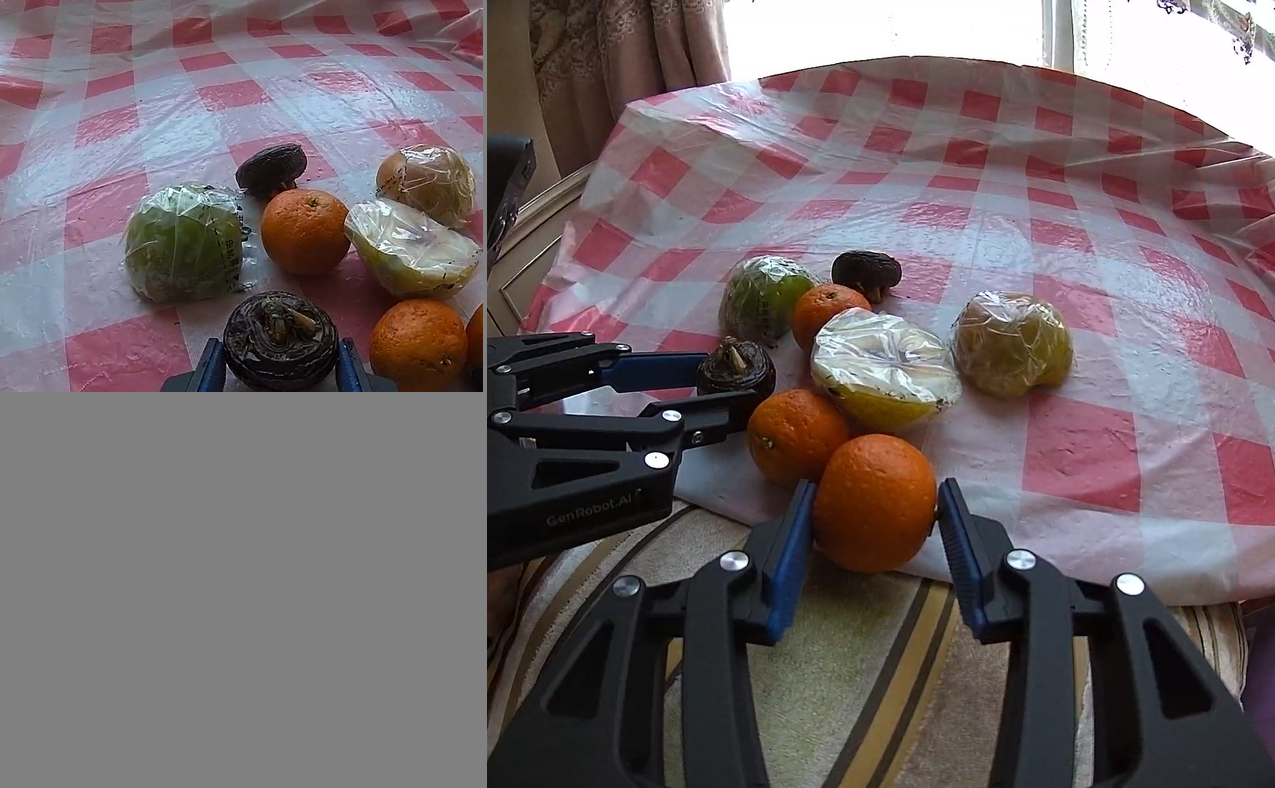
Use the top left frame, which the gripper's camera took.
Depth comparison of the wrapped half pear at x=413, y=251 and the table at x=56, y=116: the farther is the table.
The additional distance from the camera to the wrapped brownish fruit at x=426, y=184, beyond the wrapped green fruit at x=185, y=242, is 3.0 centimeters.
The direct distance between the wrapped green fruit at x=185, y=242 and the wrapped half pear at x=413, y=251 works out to 9.1 centimeters.
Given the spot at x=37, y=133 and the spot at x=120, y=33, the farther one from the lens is the spot at x=120, y=33.
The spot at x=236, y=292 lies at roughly 15.3 centimeters from the camera.
